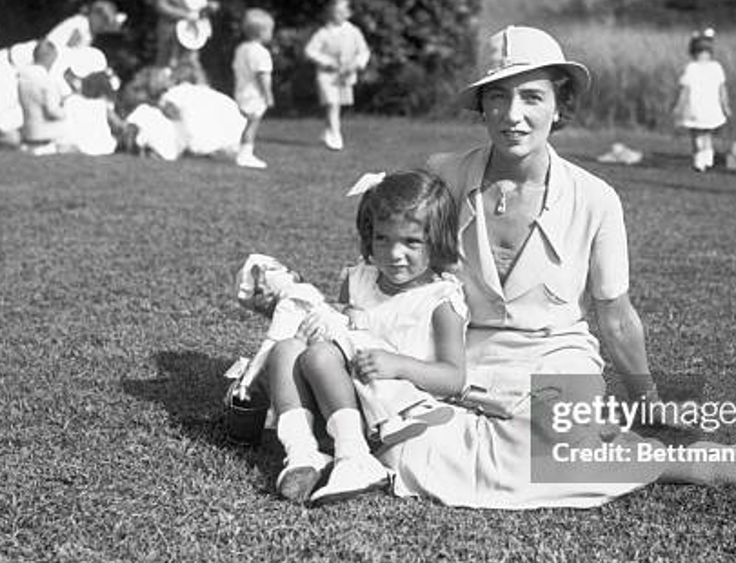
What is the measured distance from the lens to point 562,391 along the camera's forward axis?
13.7 ft

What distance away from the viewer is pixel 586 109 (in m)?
18.8

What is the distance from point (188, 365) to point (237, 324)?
86 cm

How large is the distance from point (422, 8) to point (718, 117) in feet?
21.1

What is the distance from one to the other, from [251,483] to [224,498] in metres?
0.15

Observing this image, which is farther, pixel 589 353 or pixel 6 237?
pixel 6 237

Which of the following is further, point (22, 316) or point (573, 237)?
point (22, 316)

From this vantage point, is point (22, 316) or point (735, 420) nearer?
point (735, 420)

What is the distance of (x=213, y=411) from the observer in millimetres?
4839

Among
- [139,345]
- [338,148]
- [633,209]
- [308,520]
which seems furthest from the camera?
[338,148]

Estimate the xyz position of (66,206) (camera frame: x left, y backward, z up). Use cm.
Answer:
(193, -982, 48)

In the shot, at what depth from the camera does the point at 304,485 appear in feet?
12.9

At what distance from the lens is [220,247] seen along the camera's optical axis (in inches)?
328

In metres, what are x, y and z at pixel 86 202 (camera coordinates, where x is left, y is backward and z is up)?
(1.85, -10.04, 0.52)

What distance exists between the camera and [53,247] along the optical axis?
809 centimetres

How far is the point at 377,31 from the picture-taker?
65.1ft

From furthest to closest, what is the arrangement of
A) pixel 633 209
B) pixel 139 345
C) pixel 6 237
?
1. pixel 633 209
2. pixel 6 237
3. pixel 139 345

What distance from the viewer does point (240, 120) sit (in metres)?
14.1

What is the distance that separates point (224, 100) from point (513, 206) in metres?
10.2

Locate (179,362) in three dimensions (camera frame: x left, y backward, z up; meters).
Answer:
(0.68, -5.51, -0.29)

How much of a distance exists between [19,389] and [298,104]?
15380mm

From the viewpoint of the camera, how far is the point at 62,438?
4492 millimetres

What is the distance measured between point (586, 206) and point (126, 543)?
159 centimetres
